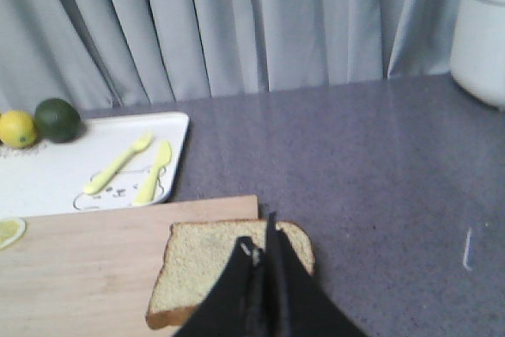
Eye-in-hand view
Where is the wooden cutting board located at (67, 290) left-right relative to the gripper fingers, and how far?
Left: 18.2 centimeters
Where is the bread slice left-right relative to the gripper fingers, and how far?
Left: 5.8 centimeters
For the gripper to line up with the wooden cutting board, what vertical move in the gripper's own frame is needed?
Down: 19.4 centimeters
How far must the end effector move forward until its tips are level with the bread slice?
About 25.3 centimeters
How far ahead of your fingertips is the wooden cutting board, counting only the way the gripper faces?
About 23.2 centimeters
